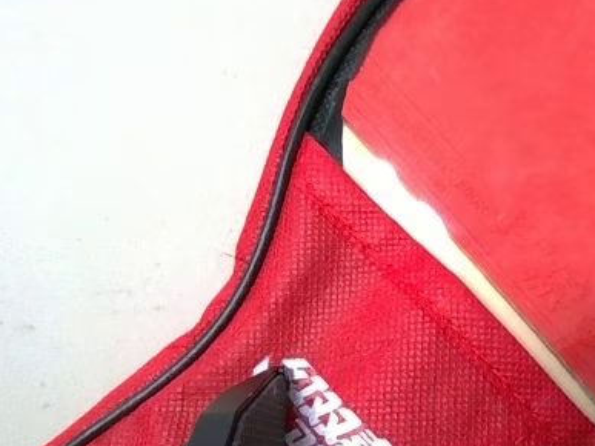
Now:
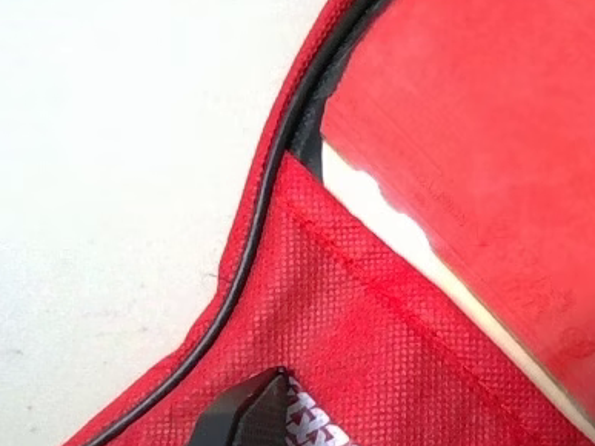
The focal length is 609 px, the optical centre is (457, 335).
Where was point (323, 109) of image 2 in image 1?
[345, 92]
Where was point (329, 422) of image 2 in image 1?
[342, 405]
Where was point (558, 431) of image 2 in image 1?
[570, 421]
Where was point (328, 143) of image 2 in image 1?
[348, 127]
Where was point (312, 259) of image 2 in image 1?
[330, 242]
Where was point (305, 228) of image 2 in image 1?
[323, 211]
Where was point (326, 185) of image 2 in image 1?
[346, 168]
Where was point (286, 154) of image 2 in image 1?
[307, 136]
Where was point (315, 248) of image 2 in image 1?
[333, 231]
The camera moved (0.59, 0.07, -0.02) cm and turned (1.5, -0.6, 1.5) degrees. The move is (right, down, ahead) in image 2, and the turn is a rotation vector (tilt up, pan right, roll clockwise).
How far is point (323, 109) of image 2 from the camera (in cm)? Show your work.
Match in image 1: (345, 92)
Lens distortion: small
Corrected for the turn = (345, 92) rotated by (-1.5, 0.6, -1.5) degrees = (347, 114)
Shift in x = 347 - 323 = 24 px
Pixels from centre = 347 - 457 = -110 px
Depth = (focal length × move right - pixels from centre × move ahead) / shift = (609 × 0.59 - (-110) × (-0.02)) / 24 = (359.31 - 2.2) / 24 = 357.11 / 24 = 14.9 cm
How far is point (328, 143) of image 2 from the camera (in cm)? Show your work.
Match in image 1: (348, 127)
Lens distortion: small
Corrected for the turn = (348, 127) rotated by (-1.5, 0.6, -1.5) degrees = (350, 148)
Shift in x = 350 - 328 = 22 px
Pixels from centre = 350 - 457 = -107 px
Depth = (focal length × move right - pixels from centre × move ahead) / shift = (609 × 0.59 - (-107) × (-0.02)) / 22 = (359.31 - 2.14) / 22 = 357.17 / 22 = 16.2 cm
